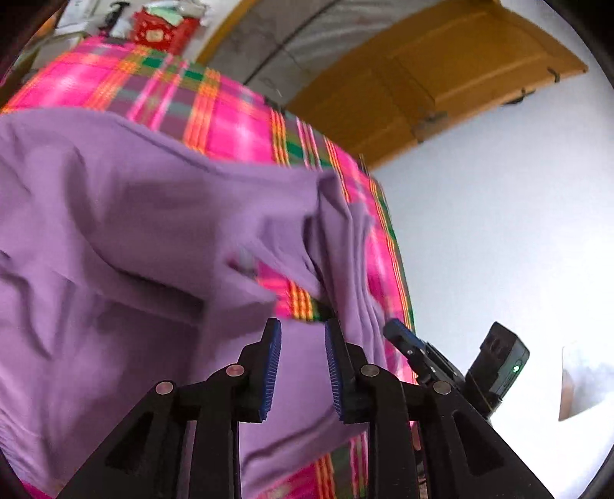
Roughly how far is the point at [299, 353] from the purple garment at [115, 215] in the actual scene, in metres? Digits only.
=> 0.213
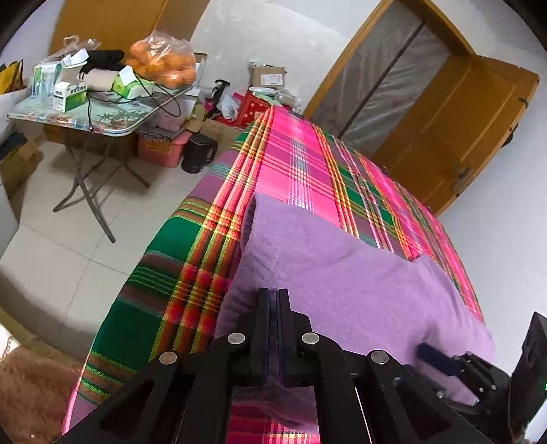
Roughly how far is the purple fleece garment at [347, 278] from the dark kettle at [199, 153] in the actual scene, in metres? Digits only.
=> 1.231
